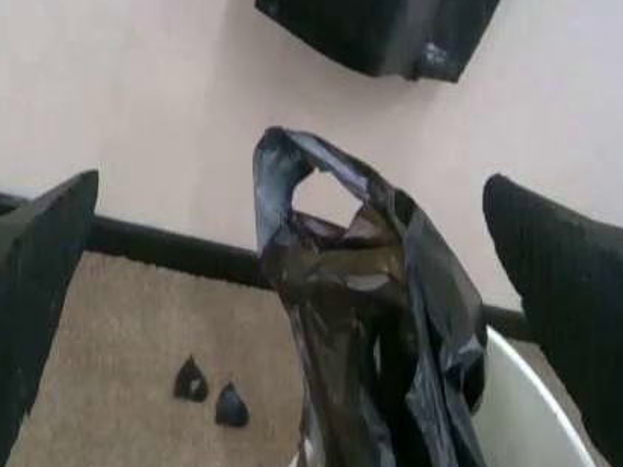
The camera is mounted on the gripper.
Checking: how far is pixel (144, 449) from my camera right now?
About 56.1 centimetres.
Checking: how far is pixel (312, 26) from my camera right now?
About 44.5 centimetres.
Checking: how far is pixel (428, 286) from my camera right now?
About 12.0 centimetres.
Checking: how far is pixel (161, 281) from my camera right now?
About 68.6 centimetres.
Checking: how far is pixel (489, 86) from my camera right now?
About 64.4 centimetres.
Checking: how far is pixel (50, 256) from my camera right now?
About 9.5 centimetres.
